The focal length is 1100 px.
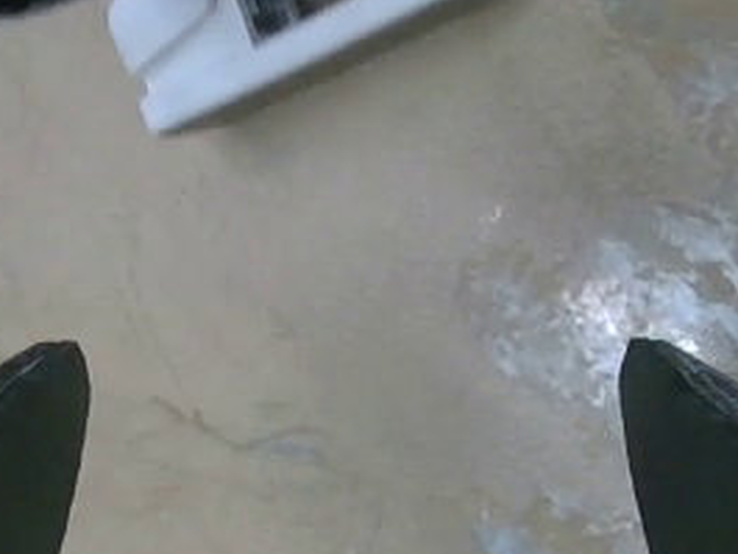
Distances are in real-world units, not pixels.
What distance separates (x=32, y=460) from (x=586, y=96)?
0.144 meters

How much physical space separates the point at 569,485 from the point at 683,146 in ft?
0.239

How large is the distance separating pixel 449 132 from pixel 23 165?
0.552 feet

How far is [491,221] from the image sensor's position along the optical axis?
241 millimetres

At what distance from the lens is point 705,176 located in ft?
0.689

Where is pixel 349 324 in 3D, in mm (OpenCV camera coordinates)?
(-5, 11, 265)

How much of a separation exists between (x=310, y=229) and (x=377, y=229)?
2.1cm

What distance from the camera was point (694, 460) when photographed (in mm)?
117

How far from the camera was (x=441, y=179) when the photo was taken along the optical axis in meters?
0.250

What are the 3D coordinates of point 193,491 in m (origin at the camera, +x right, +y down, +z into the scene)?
(-0.048, 0.058, 0.299)

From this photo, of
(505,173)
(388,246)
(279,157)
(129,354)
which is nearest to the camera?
(505,173)

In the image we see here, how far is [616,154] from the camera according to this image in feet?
0.730

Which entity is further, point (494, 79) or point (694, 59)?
point (494, 79)

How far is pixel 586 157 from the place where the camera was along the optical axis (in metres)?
0.227

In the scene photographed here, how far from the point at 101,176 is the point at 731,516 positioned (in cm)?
25.6

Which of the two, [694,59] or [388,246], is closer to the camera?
[694,59]

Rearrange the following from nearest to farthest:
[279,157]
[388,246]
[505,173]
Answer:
[505,173]
[388,246]
[279,157]

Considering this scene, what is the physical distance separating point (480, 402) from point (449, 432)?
0.011m

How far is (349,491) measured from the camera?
0.264 metres

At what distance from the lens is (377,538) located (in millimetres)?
259

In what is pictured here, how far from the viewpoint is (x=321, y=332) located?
27.1 cm

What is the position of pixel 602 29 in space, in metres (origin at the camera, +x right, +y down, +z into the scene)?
(0.048, -0.051, 0.225)
